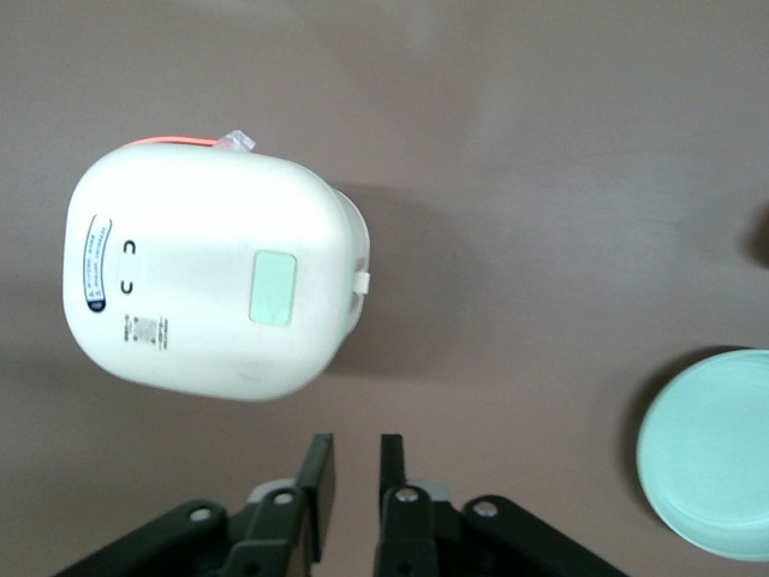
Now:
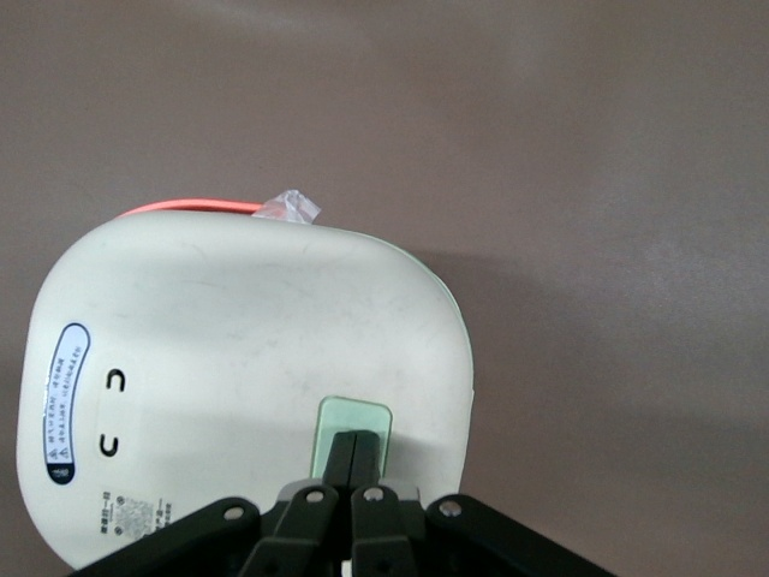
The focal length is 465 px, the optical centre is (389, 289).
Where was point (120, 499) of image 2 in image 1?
[136, 318]
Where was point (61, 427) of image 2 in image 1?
[95, 277]
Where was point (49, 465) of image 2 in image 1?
[89, 302]
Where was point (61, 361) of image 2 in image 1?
[93, 236]
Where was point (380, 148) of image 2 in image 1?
[308, 103]
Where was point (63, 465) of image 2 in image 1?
[98, 301]
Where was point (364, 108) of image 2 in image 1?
[296, 71]
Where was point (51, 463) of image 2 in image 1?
[89, 300]
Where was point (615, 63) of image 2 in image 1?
[481, 41]
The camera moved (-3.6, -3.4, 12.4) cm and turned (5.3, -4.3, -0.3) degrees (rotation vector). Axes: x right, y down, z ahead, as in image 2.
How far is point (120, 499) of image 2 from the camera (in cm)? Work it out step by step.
In image 1: (136, 318)
Lens distortion: small
With the camera's turn undone = (136, 318) rotated by (-5.3, 4.3, 0.3) degrees = (177, 358)
Shift in y = 358 - 499 = -141 px
Pixels from centre = 358 - 289 = 69 px
Depth = (focal length × move down - pixels from centre × move ahead) / shift = (465 × (-3.4) - 69 × 12.4) / (-141) = (-1581 - 855.6) / (-141) = -2436.6 / (-141) = 17.3 cm
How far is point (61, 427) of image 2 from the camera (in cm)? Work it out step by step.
In image 1: (95, 277)
Lens distortion: small
With the camera's turn undone = (95, 277) rotated by (-5.3, 4.3, 0.3) degrees = (141, 318)
Shift in y = 318 - 427 = -109 px
Pixels from centre = 318 - 289 = 29 px
Depth = (focal length × move down - pixels from centre × move ahead) / shift = (465 × (-3.4) - 29 × 12.4) / (-109) = (-1581 - 359.6) / (-109) = -1940.6 / (-109) = 17.8 cm
